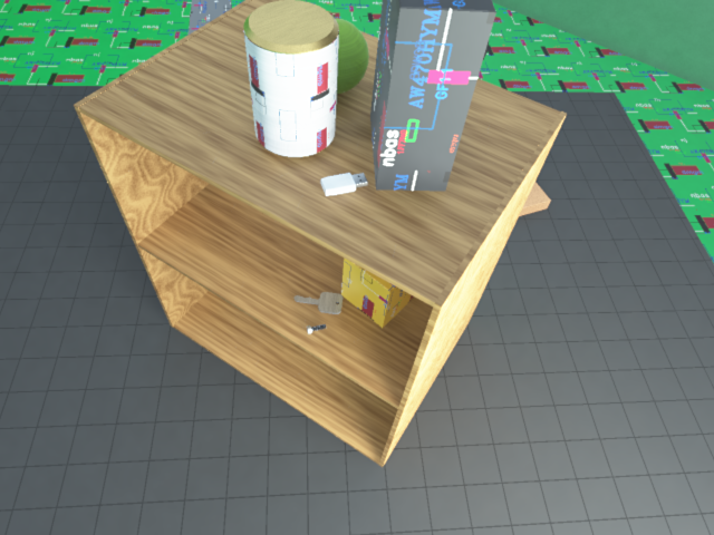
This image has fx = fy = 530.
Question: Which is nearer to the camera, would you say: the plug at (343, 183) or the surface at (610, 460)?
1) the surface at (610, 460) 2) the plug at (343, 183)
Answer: 2

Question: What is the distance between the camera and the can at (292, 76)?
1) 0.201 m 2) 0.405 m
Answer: 2

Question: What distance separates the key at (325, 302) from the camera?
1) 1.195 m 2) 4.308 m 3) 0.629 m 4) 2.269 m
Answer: 3

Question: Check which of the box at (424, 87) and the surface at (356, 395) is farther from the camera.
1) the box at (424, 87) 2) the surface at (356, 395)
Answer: 2

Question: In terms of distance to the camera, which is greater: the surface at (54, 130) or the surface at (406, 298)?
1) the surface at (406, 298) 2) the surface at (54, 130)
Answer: 2

